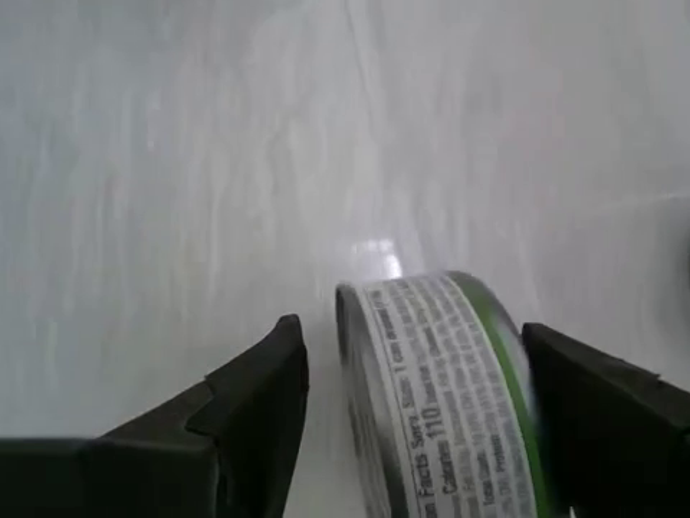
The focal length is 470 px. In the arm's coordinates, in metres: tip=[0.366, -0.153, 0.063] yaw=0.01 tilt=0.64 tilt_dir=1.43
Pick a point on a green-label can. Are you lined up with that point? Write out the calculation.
Green-label can: at (446, 389)
Going straight down, the gripper lands at: (418, 341)
Offset right in the image ≈ 0.000 m
Offset up in the image ≈ -0.011 m
Image right, in the arm's axes = (cos(yaw), sin(yaw)) = (cos(0.01), sin(0.01)) = (1.000, 0.010)
Image up, in the arm's axes = (-sin(yaw), cos(yaw)) = (-0.010, 1.000)
Move = offset right × image right + offset up × image up = 0.000 × (1.000, 0.010) + (-0.011) × (-0.010, 1.000) = (0.000, -0.011) m
Goal = tip + move = (0.366, -0.153) + (0.000, -0.011) = (0.366, -0.164) m
Length of the move = √(0.000² + (-0.011)²) = 0.011 m
Lined up (within 0.02 m)? 0.011 < 0.02, so yes
